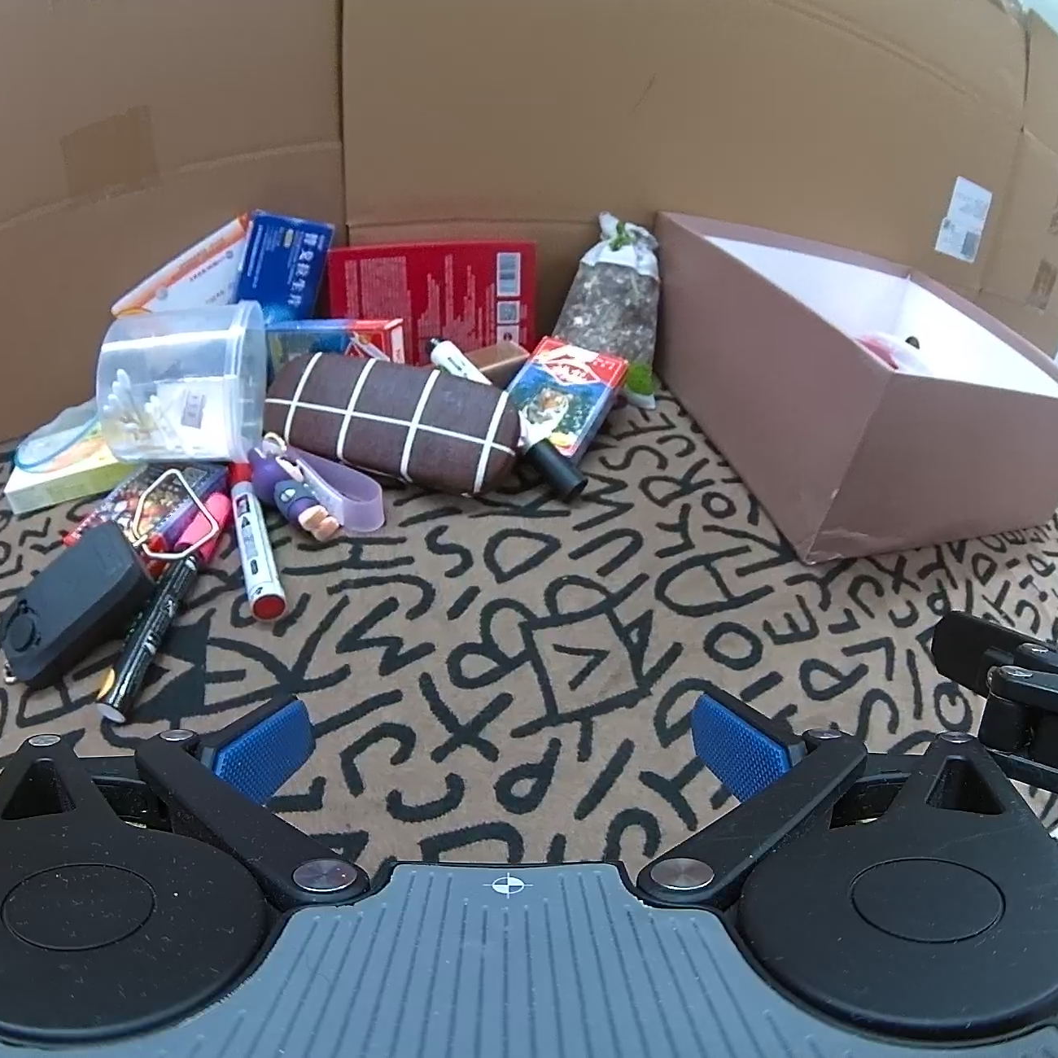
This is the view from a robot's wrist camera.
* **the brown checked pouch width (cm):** 6
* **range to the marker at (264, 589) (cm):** 25
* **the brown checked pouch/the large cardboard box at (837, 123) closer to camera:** brown checked pouch
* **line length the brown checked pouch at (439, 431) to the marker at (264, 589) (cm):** 12
